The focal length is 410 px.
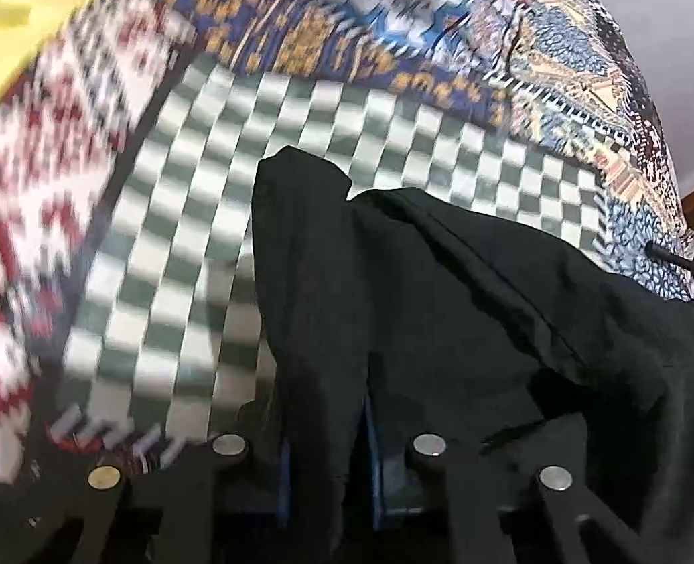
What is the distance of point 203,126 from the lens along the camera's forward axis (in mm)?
179

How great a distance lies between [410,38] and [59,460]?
35.8 cm

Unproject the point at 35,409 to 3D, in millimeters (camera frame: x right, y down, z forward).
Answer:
(-105, 45, 105)

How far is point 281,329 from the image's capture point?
0.112 meters

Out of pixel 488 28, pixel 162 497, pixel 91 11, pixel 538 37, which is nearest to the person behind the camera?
pixel 162 497

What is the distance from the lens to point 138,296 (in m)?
0.140

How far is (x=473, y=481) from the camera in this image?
0.073 m

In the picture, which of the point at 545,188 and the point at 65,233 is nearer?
the point at 65,233

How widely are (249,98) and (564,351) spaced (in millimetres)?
194

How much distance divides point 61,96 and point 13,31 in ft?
0.183

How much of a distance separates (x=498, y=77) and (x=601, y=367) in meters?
0.294

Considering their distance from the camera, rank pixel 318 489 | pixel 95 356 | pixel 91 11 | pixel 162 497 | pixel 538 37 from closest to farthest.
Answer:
pixel 162 497 → pixel 318 489 → pixel 95 356 → pixel 91 11 → pixel 538 37

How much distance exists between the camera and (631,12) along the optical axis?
3.041 ft

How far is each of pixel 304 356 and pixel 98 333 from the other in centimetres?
8.1

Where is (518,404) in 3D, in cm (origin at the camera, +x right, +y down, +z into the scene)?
(6.7, 4.8, 14.5)

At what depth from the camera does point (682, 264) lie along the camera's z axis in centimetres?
22.0

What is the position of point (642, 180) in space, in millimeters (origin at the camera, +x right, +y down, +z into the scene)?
(248, -81, 270)

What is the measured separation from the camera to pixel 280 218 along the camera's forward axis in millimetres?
130

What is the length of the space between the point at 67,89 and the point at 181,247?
3.60 inches

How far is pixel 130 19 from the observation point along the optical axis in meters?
0.164

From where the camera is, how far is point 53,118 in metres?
0.128

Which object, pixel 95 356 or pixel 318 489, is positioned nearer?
pixel 318 489

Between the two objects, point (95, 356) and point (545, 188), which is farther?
point (545, 188)
